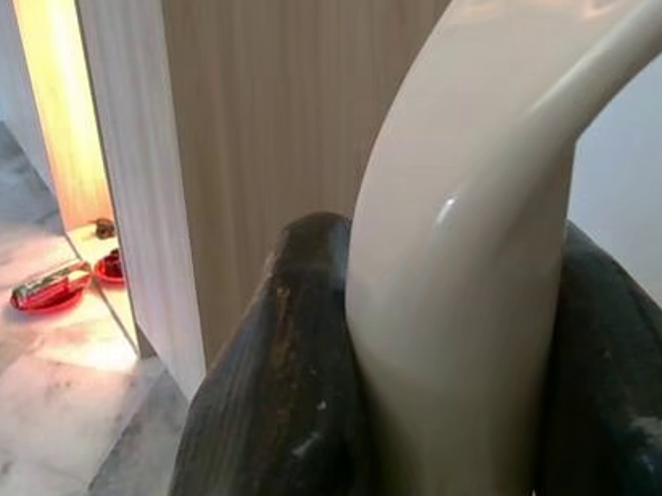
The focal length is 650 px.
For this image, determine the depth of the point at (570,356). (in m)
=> Around 0.06 m.
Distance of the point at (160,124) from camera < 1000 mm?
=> Yes.
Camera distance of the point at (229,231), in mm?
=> Roughly 817 mm.
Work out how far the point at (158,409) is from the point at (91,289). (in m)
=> Estimated: 0.45 m.
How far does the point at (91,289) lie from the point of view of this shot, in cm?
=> It's about 147 cm away.
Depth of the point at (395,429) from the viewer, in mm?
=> 63 mm.
